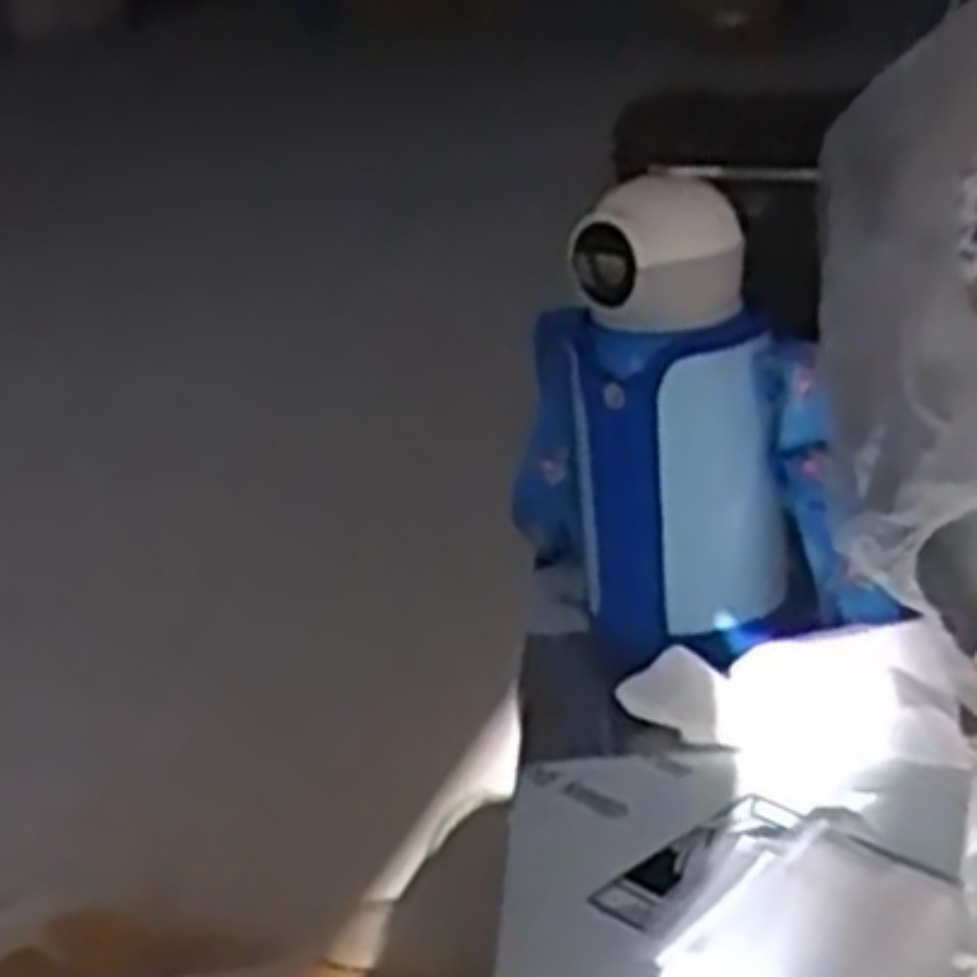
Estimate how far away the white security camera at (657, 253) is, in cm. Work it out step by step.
Endpoints: (567, 253), (744, 253)
Actual size ~ 7.6 cm
Apparent size = 744 - 567 = 177 px
Focal length ~ 1670 px
Depth = focal length * actual size / apparent size = 1670 * 7.6 / 177 = 71.7 cm
